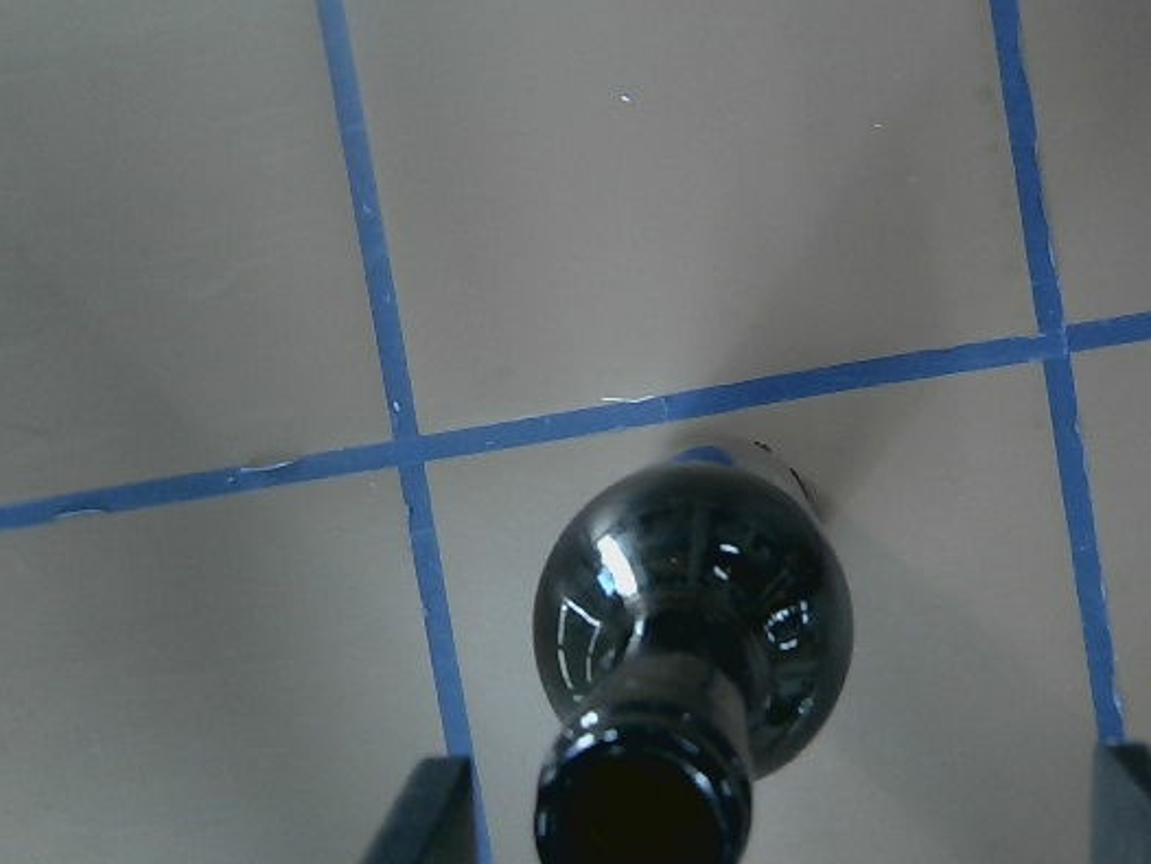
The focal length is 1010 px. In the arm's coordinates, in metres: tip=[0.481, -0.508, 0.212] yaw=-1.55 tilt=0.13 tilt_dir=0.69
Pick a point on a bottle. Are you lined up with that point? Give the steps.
Bottle: pixel (692, 606)
Going straight down, the gripper lands at: (780, 695)
Gap right in the picture ≈ -0.016 m
Gap up in the picture ≈ 0.019 m
Picture right, in the arm's axes = (cos(yaw), sin(yaw)) = (cos(-1.55), sin(-1.55)) = (0.021, -1.000)
Picture up, in the arm's axes = (-sin(yaw), cos(yaw)) = (1.000, 0.021)
Move = gap right × picture right + gap up × picture up = -0.016 × (0.021, -1.000) + 0.019 × (1.000, 0.021) = (0.019, 0.016) m
Target = tip + move = (0.481, -0.508) + (0.019, 0.016) = (0.500, -0.492) m
Length of the move = √(0.019² + 0.016²) = 0.025 m
Lined up (within 0.02 m)? 0.025 ≥ 0.02, so no
